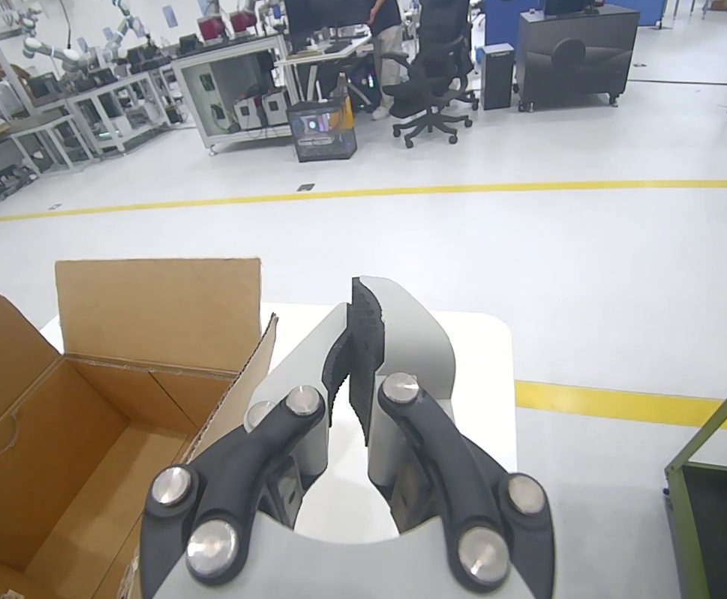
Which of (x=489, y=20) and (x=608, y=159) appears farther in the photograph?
(x=489, y=20)

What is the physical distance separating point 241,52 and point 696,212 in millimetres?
3445

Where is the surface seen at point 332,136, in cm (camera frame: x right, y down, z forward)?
(-27.3, -133.4, 291.7)

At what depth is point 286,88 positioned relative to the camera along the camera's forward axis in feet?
10.519

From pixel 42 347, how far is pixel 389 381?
531 mm

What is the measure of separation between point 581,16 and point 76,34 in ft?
20.629

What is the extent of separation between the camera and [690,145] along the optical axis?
2.155 m

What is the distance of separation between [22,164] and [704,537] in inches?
262.94

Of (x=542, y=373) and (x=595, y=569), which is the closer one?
(x=595, y=569)

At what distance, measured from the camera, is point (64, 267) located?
1.375ft

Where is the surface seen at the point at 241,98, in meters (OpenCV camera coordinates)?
(-1.178, -1.917, 3.362)

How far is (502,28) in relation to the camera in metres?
3.265

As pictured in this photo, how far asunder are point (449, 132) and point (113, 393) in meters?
2.844

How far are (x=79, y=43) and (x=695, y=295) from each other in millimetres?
7041

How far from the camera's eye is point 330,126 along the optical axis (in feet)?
9.446

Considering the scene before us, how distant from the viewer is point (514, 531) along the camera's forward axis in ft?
0.205

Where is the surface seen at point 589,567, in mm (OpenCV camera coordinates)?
(512, 609, 770)

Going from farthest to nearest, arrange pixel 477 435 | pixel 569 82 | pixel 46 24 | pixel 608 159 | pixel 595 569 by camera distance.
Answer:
pixel 46 24, pixel 569 82, pixel 608 159, pixel 595 569, pixel 477 435

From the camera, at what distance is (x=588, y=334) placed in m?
1.252

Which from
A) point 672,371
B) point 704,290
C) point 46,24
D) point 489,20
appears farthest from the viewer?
point 46,24

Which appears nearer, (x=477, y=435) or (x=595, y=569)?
(x=477, y=435)

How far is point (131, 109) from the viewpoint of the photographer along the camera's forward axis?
4.550m

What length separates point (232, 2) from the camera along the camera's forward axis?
3.536 meters
